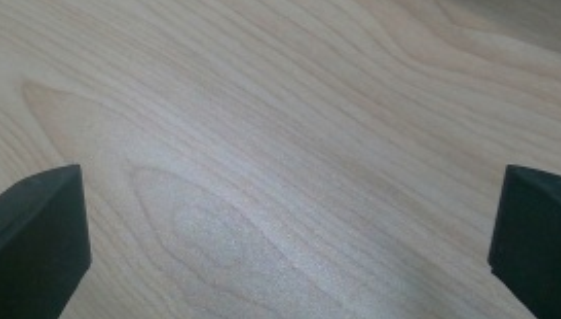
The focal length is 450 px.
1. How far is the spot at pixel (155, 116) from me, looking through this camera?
Approximately 0.131 m.
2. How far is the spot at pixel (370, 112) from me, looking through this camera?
Approximately 0.132 m.
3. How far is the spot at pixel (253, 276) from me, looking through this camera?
Approximately 0.109 m.
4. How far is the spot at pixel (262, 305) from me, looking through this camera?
Approximately 0.105 m.
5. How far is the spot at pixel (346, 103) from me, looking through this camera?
Approximately 0.134 m.
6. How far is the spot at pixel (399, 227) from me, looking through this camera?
Approximately 0.115 m.
